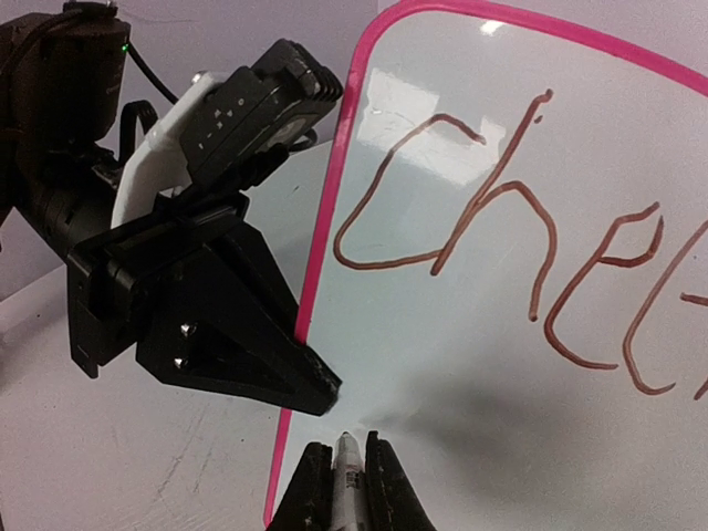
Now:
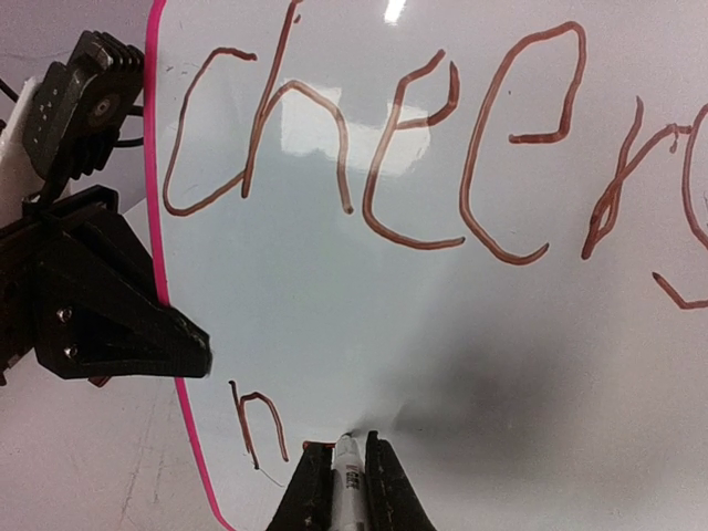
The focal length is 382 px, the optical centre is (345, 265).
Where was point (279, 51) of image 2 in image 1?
[512, 145]
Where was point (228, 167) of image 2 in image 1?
[423, 240]
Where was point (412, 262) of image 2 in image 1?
[568, 374]
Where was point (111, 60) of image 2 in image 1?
[318, 87]
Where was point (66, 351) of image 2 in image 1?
[177, 361]
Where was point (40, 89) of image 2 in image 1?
[216, 90]
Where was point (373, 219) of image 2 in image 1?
[551, 331]
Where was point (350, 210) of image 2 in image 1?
[534, 318]
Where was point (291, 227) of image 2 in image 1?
[471, 316]
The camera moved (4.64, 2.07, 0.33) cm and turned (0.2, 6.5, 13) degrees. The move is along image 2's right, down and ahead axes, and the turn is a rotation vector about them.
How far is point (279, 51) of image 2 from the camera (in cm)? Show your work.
Same point in image 1: (512, 145)
Lens distortion: too large to triangulate
Estimated depth ≈ 9.8 cm
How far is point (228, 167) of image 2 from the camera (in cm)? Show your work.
Same point in image 1: (423, 240)
Lens distortion: small
With the camera's turn undone = (423, 240) rotated by (-0.2, -6.5, -13) degrees = (372, 230)
Shift in x = 372 - 228 = 144 px
Pixels from centre = 372 - 345 = 27 px
Depth = (focal length · move right - pixels from centre · move ahead) / shift = (382 · 4.64 - 27 · 0.33) / 144 = (1772.48 - 8.91) / 144 = 1763.57 / 144 = 12.2 cm
